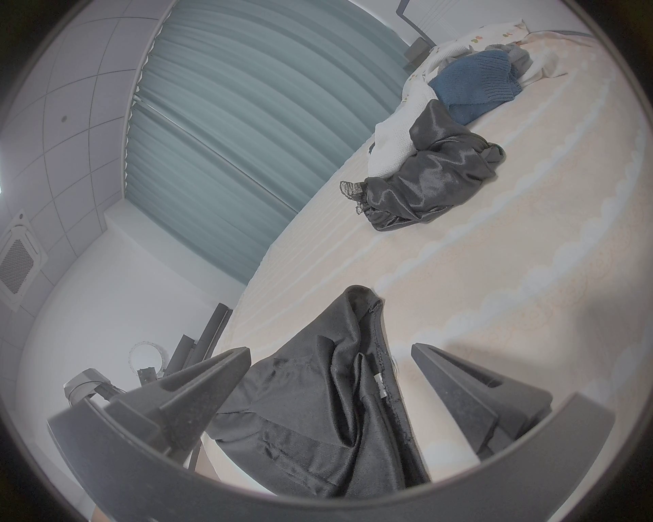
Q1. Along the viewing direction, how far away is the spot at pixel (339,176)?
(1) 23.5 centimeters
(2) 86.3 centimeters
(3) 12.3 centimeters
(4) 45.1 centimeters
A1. (2) 86.3 centimeters

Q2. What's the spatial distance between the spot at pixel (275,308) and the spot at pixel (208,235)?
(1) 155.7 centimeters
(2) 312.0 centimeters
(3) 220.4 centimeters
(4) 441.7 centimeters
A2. (3) 220.4 centimeters

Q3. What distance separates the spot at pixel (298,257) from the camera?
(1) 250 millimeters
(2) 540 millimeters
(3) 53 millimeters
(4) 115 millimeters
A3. (2) 540 millimeters

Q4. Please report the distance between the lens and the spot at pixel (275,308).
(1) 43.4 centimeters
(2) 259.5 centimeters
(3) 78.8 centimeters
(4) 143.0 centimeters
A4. (1) 43.4 centimeters

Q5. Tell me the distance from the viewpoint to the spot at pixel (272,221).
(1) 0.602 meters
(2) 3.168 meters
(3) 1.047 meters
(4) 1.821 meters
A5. (4) 1.821 meters

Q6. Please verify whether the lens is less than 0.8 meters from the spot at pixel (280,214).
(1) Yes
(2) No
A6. (2) No

